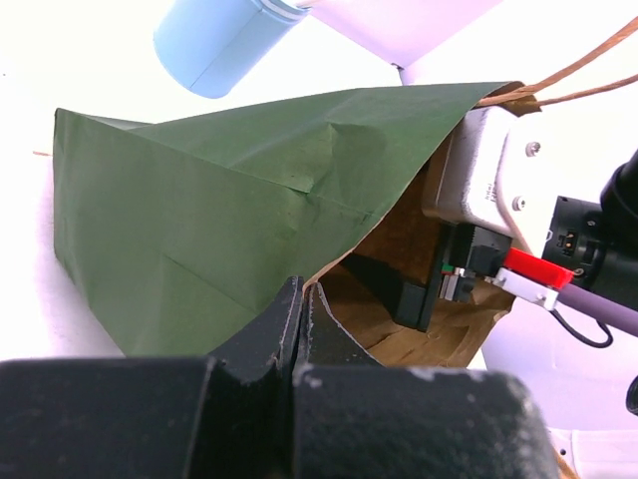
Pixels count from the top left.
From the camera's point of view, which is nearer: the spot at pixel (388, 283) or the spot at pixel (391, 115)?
The spot at pixel (391, 115)
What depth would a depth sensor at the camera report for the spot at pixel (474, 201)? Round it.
Roughly 13 cm
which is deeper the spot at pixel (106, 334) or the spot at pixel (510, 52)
The spot at pixel (510, 52)
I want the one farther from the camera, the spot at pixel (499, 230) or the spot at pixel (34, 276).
The spot at pixel (34, 276)
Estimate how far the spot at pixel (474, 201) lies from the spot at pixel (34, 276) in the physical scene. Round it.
Roughly 30 cm
